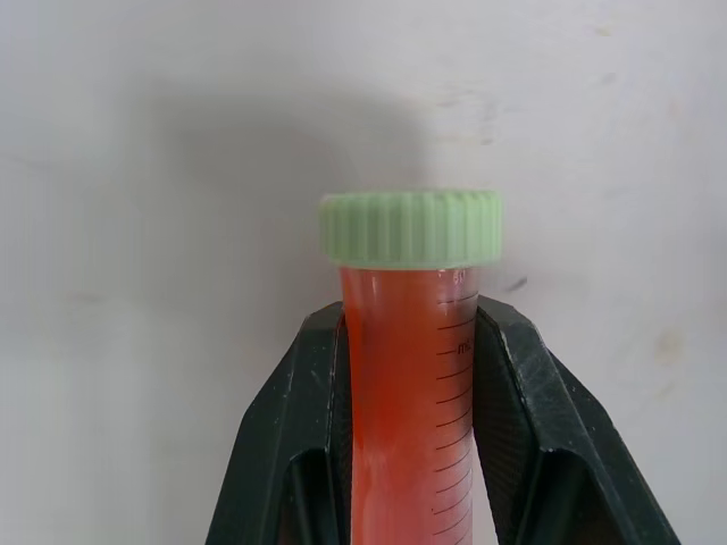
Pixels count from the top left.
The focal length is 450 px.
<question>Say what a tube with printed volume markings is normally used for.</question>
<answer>Holding and measuring liquid samples</answer>
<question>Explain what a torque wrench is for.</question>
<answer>It tightens a nut or bolt to a specific torque.</answer>
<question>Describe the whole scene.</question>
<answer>A red tube with a pale green ridged cap and dark volume markings sits between two black gripper fingers. Behind it is a pale, slightly marked surface with a soft shadow.</answer>
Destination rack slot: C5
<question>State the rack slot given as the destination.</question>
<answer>C5</answer>
<question>Kindly provide the distance between point [437, 298] and the red test tube at [408, 387]. I need it in millimetres. No need to be exact. Answer in a sentence.</question>
<answer>They're about 17 mm apart.</answer>
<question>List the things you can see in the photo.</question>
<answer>Capped red tube, black gripper fingers, pale surface</answer>
